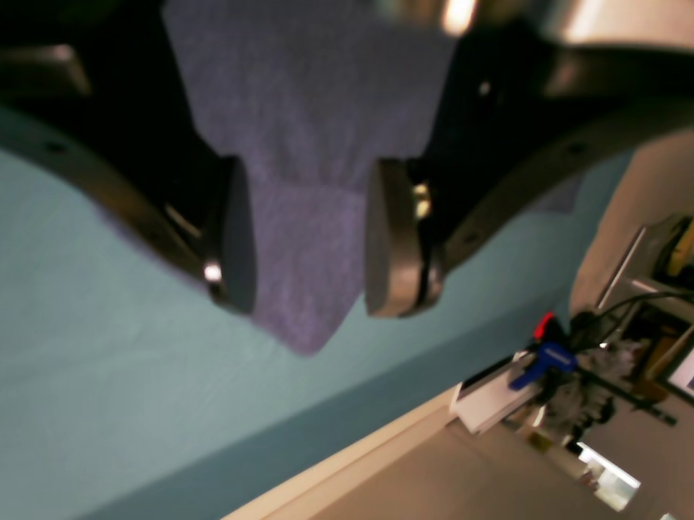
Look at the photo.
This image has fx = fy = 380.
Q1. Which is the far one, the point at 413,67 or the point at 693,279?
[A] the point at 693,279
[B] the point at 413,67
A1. A

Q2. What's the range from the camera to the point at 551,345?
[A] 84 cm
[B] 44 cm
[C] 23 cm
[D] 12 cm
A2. A

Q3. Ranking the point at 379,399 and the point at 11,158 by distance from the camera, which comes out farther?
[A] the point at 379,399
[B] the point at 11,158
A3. A

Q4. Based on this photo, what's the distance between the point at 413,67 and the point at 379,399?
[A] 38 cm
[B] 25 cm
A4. A

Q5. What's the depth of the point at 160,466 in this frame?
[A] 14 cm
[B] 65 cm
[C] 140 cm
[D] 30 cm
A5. D

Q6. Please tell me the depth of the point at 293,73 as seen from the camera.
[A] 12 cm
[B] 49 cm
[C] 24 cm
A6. C

